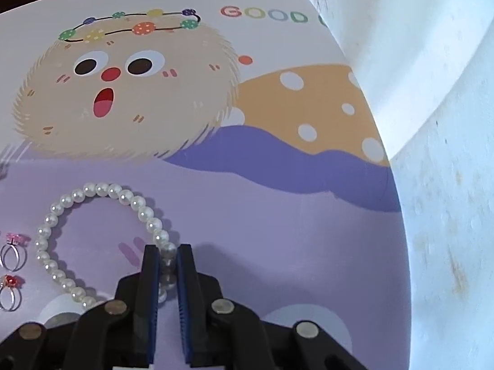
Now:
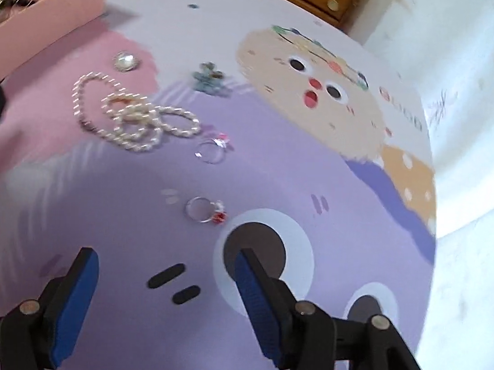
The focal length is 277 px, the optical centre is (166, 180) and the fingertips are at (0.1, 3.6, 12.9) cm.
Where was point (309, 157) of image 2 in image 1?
[107, 192]
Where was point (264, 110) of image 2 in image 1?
[42, 163]
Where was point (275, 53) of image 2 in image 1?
[59, 72]
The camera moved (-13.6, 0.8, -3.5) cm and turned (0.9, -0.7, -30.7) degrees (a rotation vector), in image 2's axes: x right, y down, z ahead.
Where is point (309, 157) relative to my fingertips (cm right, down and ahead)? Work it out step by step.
Same point in image 1: (107, 192)
Lens distortion: too large to triangulate
Estimated depth ≈ 18.5 cm
Right of the camera ≈ 10.6 cm
Down from the camera ≈ -1.7 cm
From the fingertips = (right, down, depth) - fingertips = (10.6, -1.7, 18.5) - (0.1, 3.6, 12.9) = (10.5, -5.3, 5.6) cm
Between the fingers? no
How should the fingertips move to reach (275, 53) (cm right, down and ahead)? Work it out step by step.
Same point in image 1: (59, 72)
Lens distortion: too large to triangulate
Estimated depth ≈ 23.7 cm
Right of the camera ≈ 10.8 cm
Down from the camera ≈ -12.5 cm
From the fingertips = (right, down, depth) - fingertips = (10.8, -12.5, 23.7) - (0.1, 3.6, 12.9) = (10.7, -16.1, 10.8) cm
Between the fingers? no
